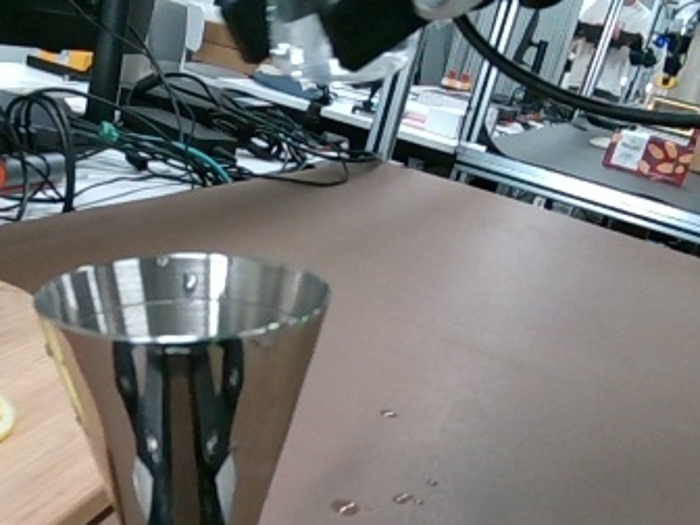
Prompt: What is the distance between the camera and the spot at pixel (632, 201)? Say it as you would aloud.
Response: One hundred ninety-five centimetres.

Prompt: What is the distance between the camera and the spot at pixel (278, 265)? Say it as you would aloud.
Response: Thirteen centimetres.

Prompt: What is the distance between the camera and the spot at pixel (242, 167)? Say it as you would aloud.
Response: One hundred fourteen centimetres.

